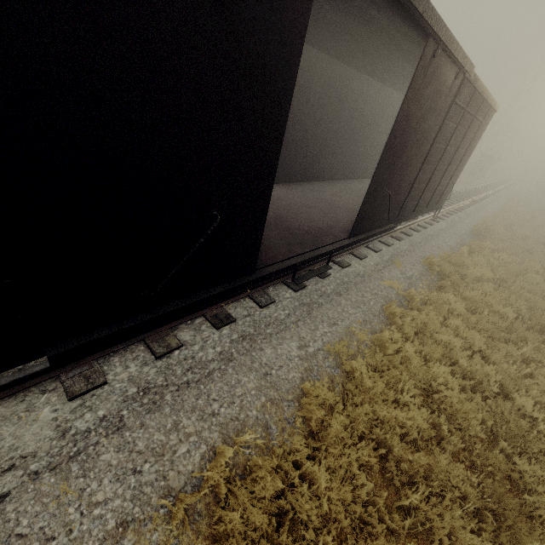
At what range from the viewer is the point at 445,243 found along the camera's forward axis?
11.6 m

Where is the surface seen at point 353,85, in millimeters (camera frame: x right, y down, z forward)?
(2560, -5884, 8578)

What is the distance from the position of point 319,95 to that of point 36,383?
28.9ft

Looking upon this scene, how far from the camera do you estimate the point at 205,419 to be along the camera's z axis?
3455 mm

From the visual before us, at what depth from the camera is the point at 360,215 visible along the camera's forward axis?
561 centimetres

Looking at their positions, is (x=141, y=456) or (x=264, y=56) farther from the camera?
(x=141, y=456)

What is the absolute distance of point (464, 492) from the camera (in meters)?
3.71

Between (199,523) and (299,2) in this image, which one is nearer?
(299,2)

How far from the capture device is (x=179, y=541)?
8.79ft

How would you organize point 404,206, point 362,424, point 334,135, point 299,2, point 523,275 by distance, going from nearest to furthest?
point 299,2 < point 362,424 < point 404,206 < point 334,135 < point 523,275

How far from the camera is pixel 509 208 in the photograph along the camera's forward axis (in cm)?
2300

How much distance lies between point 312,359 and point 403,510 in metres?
2.21

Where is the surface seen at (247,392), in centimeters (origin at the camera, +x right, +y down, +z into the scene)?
(-36, 172, 389)

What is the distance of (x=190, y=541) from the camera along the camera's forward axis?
2725 millimetres

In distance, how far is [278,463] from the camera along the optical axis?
347cm

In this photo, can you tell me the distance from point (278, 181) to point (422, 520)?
309 inches

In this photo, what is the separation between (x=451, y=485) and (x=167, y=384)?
4203mm

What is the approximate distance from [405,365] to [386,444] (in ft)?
5.41

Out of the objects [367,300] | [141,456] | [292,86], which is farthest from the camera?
[367,300]

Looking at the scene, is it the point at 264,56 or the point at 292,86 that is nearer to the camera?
the point at 264,56

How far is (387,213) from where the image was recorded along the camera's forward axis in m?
6.70

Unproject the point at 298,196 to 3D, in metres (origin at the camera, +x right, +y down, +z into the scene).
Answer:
(0.73, -2.16, 7.71)

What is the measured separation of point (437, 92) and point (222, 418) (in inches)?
265
